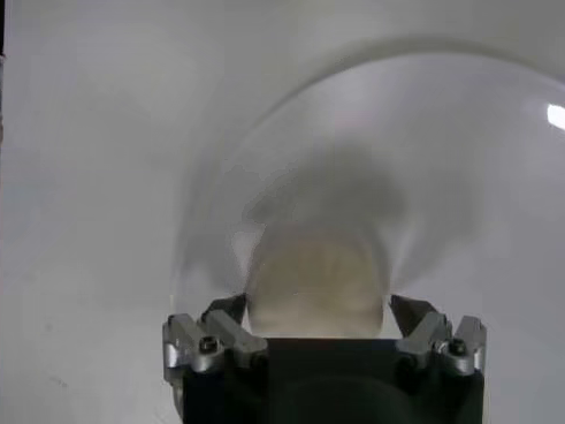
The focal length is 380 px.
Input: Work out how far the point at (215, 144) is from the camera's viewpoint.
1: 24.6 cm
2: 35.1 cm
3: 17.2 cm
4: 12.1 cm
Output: 1: 24.6 cm
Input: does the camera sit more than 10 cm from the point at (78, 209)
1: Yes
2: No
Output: 1: Yes
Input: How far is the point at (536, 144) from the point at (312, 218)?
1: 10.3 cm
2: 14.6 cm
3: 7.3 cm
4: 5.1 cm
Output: 2: 14.6 cm
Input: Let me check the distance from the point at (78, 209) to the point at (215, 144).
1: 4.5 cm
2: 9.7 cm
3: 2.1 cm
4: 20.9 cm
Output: 2: 9.7 cm
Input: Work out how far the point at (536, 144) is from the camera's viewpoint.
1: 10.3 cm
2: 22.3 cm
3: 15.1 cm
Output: 2: 22.3 cm
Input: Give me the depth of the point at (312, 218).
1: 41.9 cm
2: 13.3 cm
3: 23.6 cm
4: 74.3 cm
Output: 3: 23.6 cm
